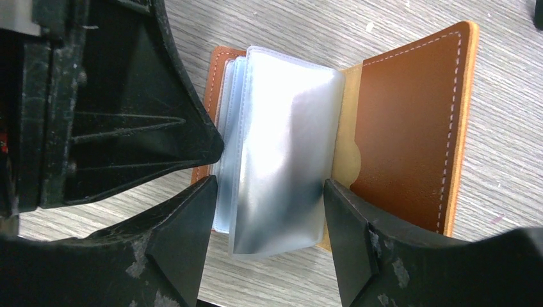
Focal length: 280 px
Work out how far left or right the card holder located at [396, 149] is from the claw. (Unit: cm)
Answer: 5.3 cm to the right
